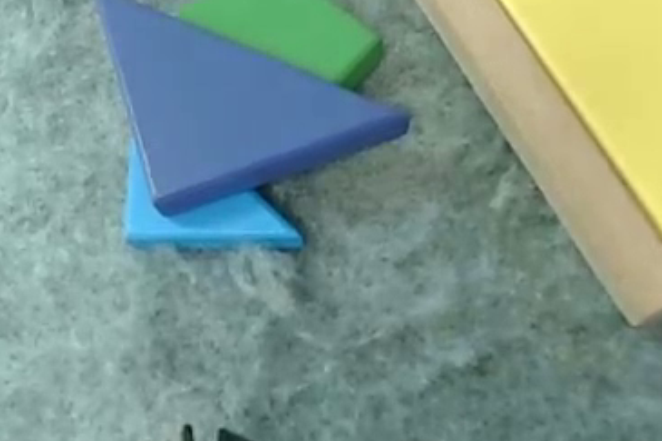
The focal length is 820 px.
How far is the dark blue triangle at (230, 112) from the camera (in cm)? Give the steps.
Real size ≈ 2.9 cm
Endpoints: (191, 209), (255, 53)
Size in the image = √((255 - 191)² + (209 - 53)²) = 169 px
Depth = focal length · real size / size in the image = 820 · 2.9 / 169 = 14.1 cm
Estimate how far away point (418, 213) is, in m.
0.151
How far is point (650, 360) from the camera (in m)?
0.141
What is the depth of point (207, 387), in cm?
15.5
